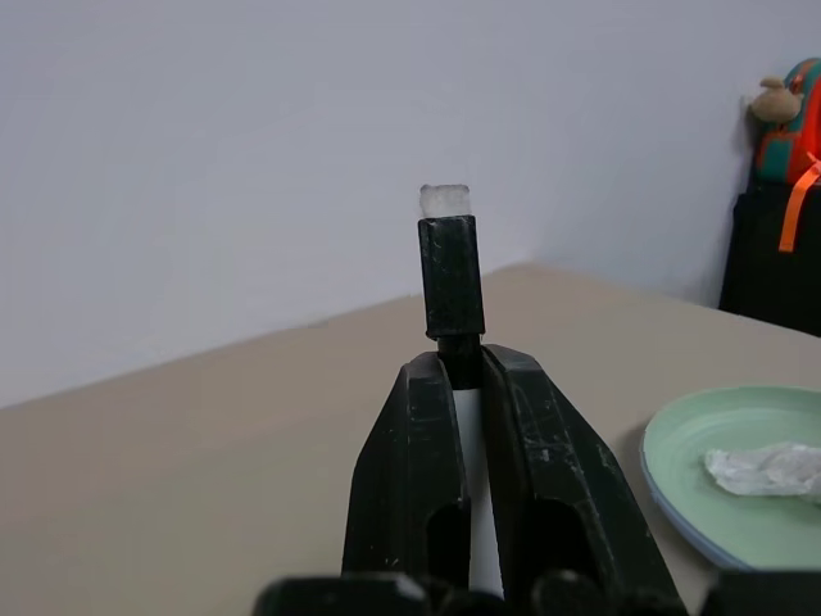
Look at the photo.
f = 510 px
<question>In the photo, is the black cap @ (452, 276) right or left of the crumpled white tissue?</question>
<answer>left</answer>
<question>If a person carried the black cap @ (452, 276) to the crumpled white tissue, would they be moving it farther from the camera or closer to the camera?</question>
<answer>farther</answer>
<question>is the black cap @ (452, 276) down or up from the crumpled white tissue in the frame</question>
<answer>up</answer>
